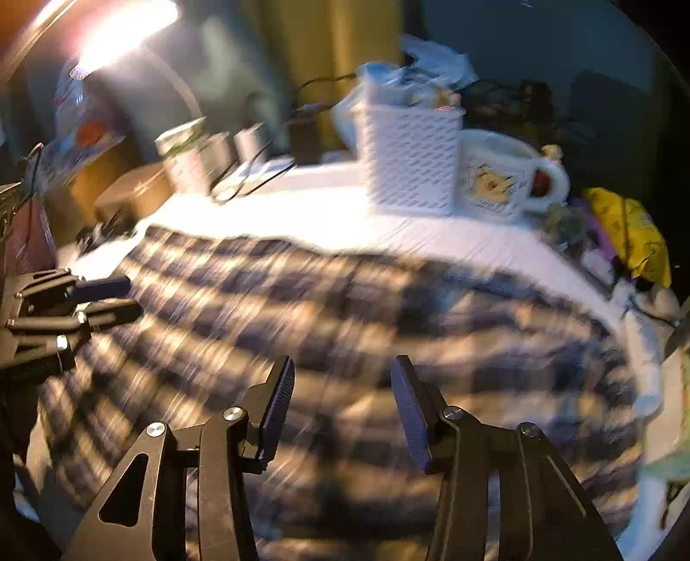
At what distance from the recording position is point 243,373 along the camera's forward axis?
0.149m

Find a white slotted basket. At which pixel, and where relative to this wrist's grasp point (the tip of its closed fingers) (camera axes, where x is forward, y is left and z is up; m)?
(410, 159), offset (0.097, -0.063, 0.166)

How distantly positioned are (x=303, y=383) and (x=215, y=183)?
345mm

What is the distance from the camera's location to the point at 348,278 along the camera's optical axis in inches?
6.93

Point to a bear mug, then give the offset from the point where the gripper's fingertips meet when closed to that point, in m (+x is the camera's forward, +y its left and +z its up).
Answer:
(500,177), offset (0.084, -0.156, 0.154)

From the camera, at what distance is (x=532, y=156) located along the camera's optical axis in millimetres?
208

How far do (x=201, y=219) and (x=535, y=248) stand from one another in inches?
15.57

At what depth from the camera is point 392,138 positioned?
21.3 centimetres

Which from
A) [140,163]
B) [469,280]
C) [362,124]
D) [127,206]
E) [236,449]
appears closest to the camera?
[236,449]

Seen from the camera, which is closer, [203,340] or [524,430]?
[524,430]

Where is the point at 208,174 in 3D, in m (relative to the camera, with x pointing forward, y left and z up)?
(0.325, 0.198, 0.175)

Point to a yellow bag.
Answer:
[625,233]

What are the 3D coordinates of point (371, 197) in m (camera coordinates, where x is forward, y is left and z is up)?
(0.271, -0.030, 0.104)

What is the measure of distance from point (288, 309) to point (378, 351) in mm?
66

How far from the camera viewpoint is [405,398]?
9.5 centimetres

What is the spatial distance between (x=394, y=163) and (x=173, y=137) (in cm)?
30.4

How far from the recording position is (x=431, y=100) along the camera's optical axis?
177 mm

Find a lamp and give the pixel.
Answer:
[125,30]

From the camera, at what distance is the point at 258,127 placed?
300 mm

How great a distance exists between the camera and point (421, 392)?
0.091 meters

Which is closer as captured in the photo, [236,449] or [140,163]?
[236,449]
